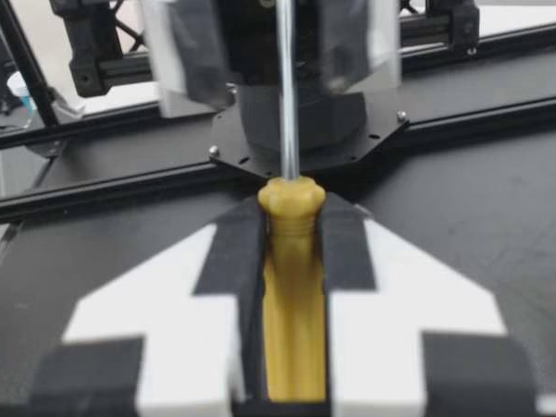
**Question:** Checking: how far is the surface at <313, 89> from the surface at <190, 190>, in millimeters?
**Answer:** 164

**Question:** What depth would a depth sensor at the camera report for the surface at <313, 89>, in millimeters?
**Answer:** 548

**Question:** What is the distance between the camera and the surface at <190, 190>, in millimeters?
**Answer:** 605

**Question:** Report the point-to-point distance between the surface at <455, 89> and the surface at <170, 180>. In millimeters, please.
**Answer:** 345

**Question:** Say the depth of the surface at <170, 180>. In millimeters, please.
**Answer:** 615

**Question:** How much distance separates the camera from the surface at <33, 42>, in millimeters?
**Answer:** 722

**Question:** distance camera the surface at <373, 196>
In millimeters, please.
**Answer:** 539

**Question:** How far apart are the surface at <373, 196> and the surface at <339, 137> in real space, point to point, in millimeters?
**Answer:** 79

